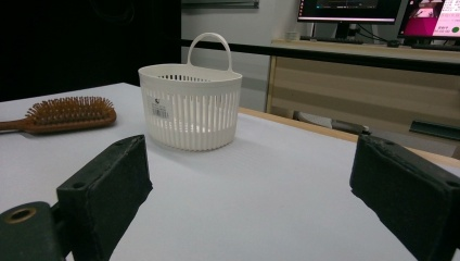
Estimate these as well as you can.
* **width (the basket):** 13.8 cm
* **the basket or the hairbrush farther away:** the hairbrush
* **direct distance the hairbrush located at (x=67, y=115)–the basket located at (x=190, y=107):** 22.3 cm
